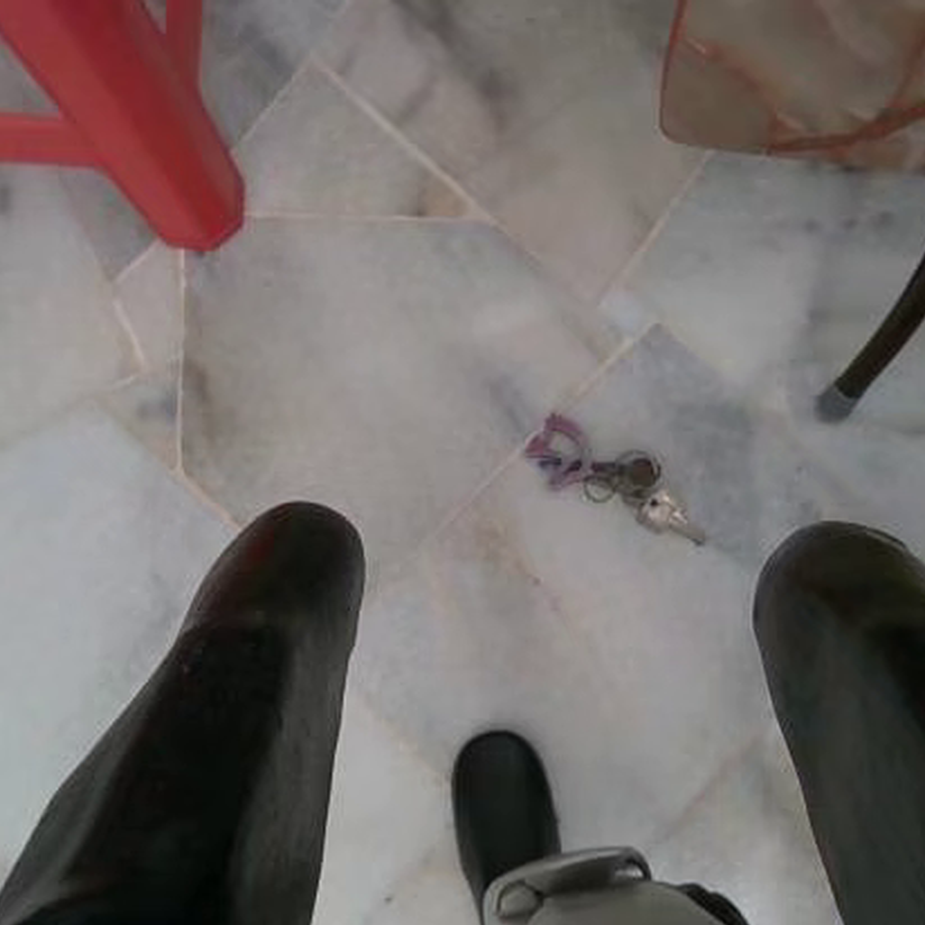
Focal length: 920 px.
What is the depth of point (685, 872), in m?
0.656
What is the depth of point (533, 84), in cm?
74.9
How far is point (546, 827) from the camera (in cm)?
63.7
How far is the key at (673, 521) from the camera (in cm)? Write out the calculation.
Physical size: about 5.4 cm
Edge pixels: (643, 501), (703, 540)
Apparent size = sqrt((703 - 643)^2 + (540 - 501)^2) = 72 px
Distance from the camera = focal length * physical size / apparent size = 920 * 5.4 / 72 = 69.0 cm
